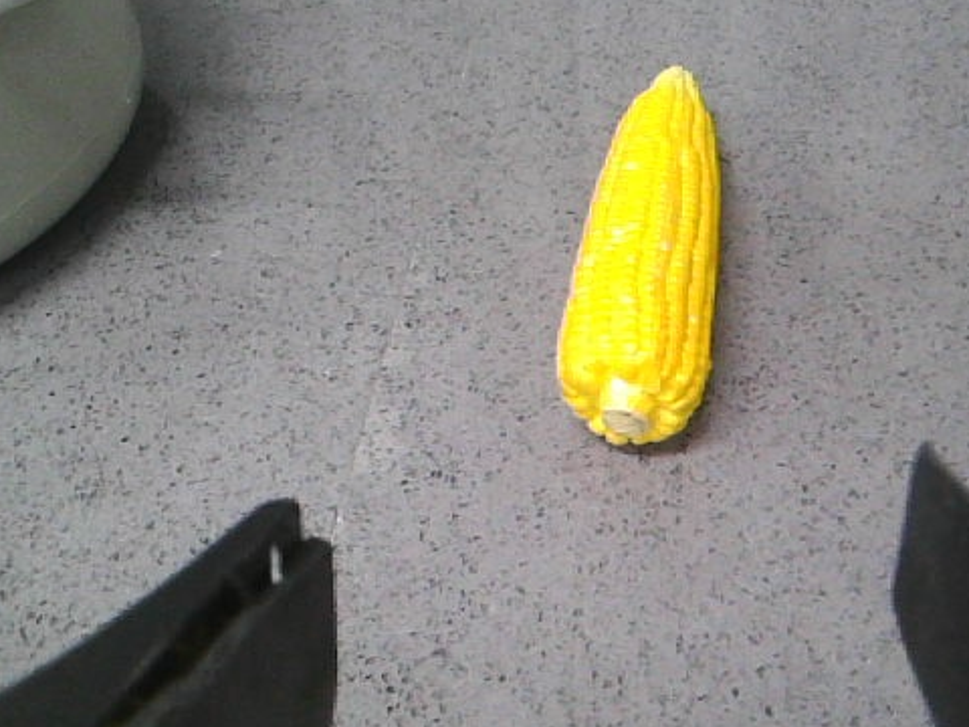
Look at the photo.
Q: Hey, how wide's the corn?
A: Roughly 4.9cm.
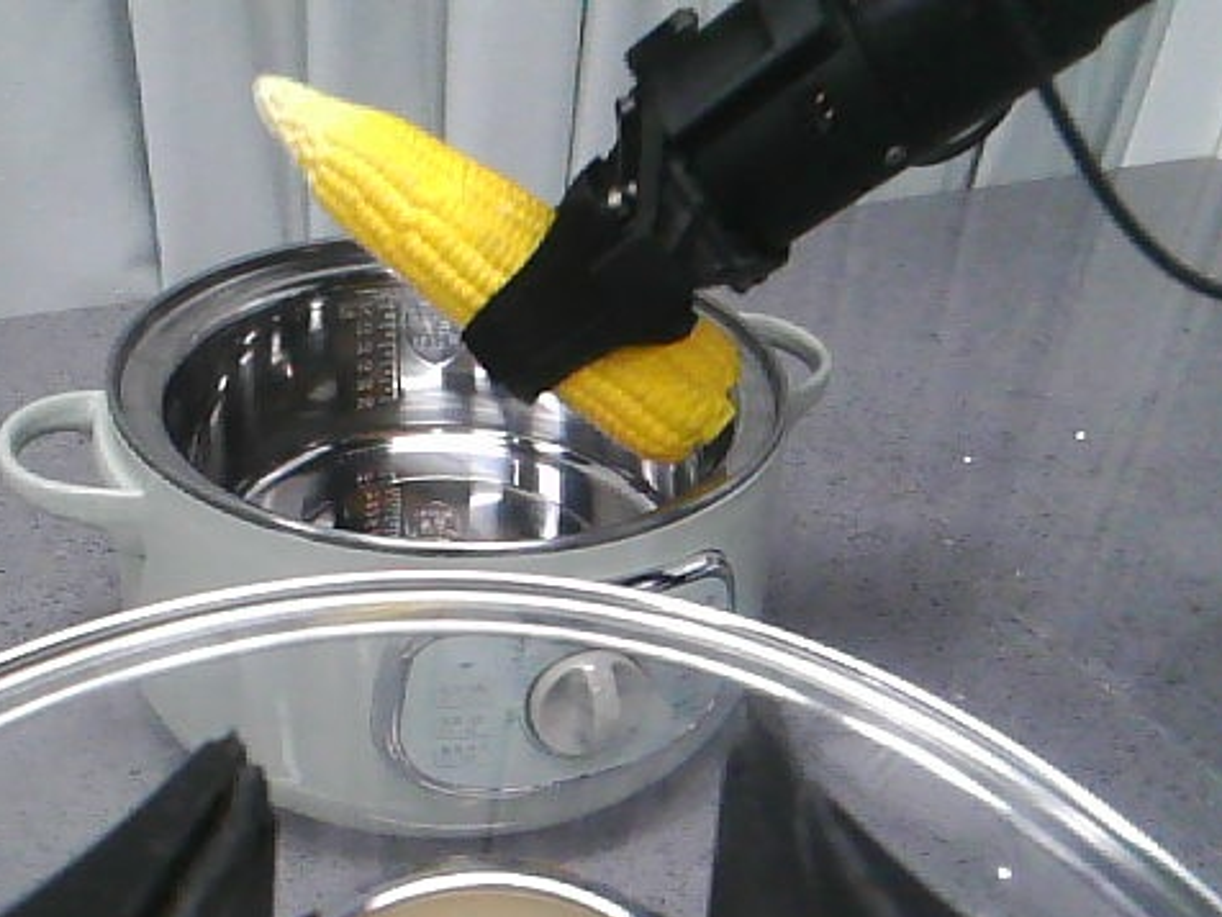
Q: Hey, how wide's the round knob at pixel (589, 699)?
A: Roughly 3.8cm.
